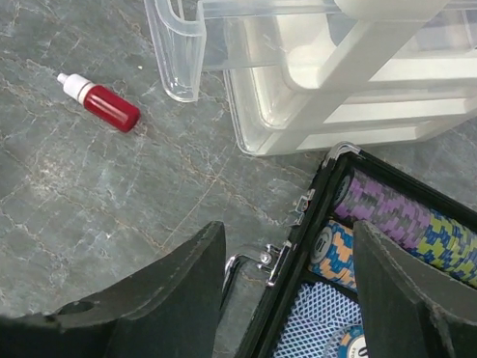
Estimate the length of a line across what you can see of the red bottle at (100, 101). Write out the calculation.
True span ≈ 6.2 cm
Opposite edges: (59, 75), (136, 124)
Span in the image = √((136 - 59)² + (124 - 75)²) = 91 px
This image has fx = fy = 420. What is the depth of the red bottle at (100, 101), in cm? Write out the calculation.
Distance from the camera = focal length × true span / span in the image = 420 × 6.2 / 91 = 28.6 cm
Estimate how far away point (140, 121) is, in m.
0.31
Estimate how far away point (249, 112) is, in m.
0.32
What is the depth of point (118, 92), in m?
0.31
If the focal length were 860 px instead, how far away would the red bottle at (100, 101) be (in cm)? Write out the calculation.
Distance from the camera = focal length × true span / span in the image = 860 × 6.2 / 91 = 58.6 cm
